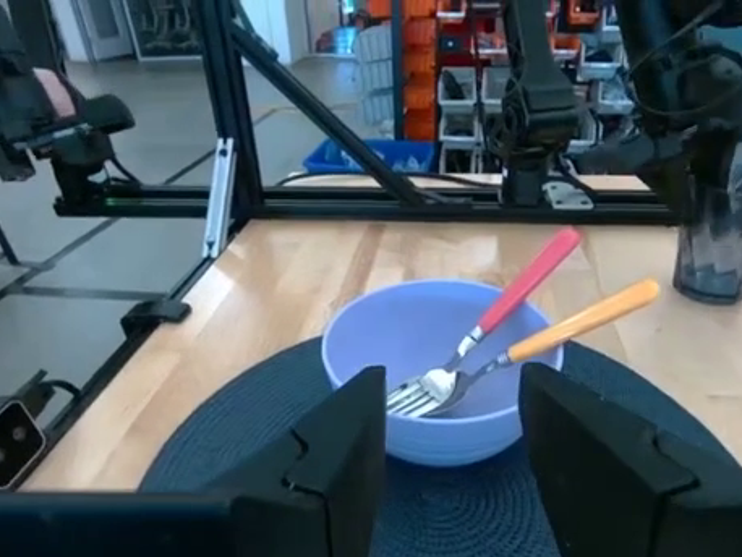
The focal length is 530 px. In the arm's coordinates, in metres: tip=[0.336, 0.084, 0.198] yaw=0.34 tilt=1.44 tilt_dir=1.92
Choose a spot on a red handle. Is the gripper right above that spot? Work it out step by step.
Red handle: at (528, 277)
Spot straight below the gripper: below the image
Gap right in the image ≈ 0.071 m
Gap up in the image ≈ 0.236 m
Image right, in the arm's axes = (cos(yaw), sin(yaw)) = (cos(0.34), sin(0.34)) = (0.943, 0.333)
Image up, in the arm's axes = (-sin(yaw), cos(yaw)) = (-0.333, 0.943)
Move = gap right × image right + gap up × image up = 0.071 × (0.943, 0.333) + 0.236 × (-0.333, 0.943) = (-0.012, 0.246) m
New position = tip + move = (0.336, 0.084) + (-0.012, 0.246) = (0.324, 0.330) m
Distance to move = √((-0.012)² + 0.246²) = 0.246 m
Lined up (within 0.02 m)? 0.246 ≥ 0.02, so no
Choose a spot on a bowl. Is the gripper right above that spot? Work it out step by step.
Bowl: at (422, 429)
Spot straight below the gripper: below the image
Gap right in the image ≈ -0.008 m
Gap up in the image ≈ 0.123 m
Image right, in the arm's axes = (cos(yaw), sin(yaw)) = (cos(0.34), sin(0.34)) = (0.943, 0.333)
Image up, in the arm's axes = (-sin(yaw), cos(yaw)) = (-0.333, 0.943)
Move = gap right × image right + gap up × image up = -0.008 × (0.943, 0.333) + 0.123 × (-0.333, 0.943) = (-0.049, 0.113) m
New position = tip + move = (0.336, 0.084) + (-0.049, 0.113) = (0.287, 0.197) m
Distance to move = √((-0.049)² + 0.113²) = 0.123 m
Lined up (within 0.02 m)? 0.123 ≥ 0.02, so no
